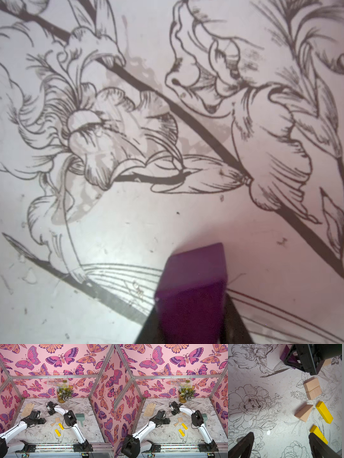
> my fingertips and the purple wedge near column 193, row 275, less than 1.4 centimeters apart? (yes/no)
no
